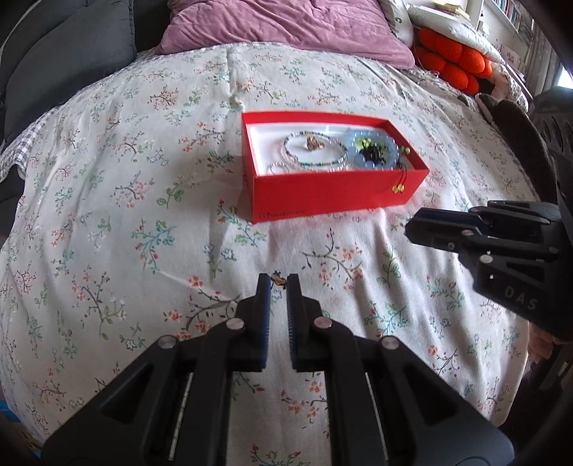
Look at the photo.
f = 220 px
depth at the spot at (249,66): 315 mm
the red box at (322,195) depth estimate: 180 mm
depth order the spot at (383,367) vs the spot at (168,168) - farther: the spot at (168,168)
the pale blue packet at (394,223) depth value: not in this picture
